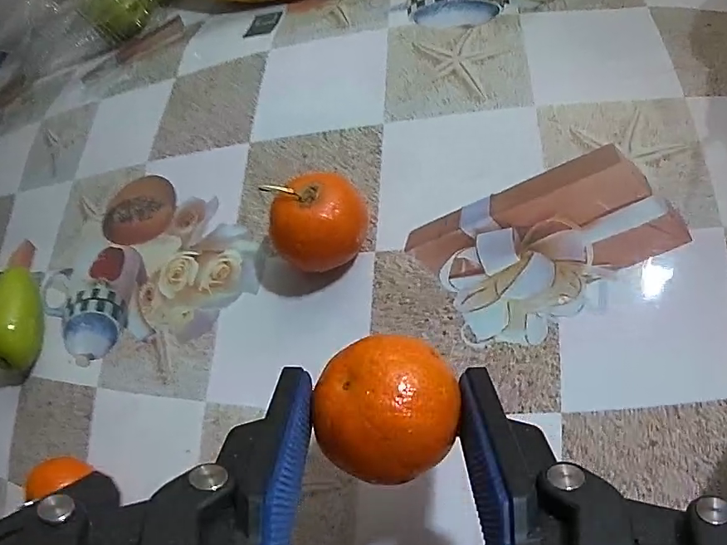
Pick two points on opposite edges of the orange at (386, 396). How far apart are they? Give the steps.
Actual size ≈ 3.5 cm
Edges: (380, 483), (391, 335)
Size in the image = √((391 - 380)² + (483 - 335)²) = 148 px
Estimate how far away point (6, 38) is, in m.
0.325
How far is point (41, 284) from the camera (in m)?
0.249
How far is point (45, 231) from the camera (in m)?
0.267
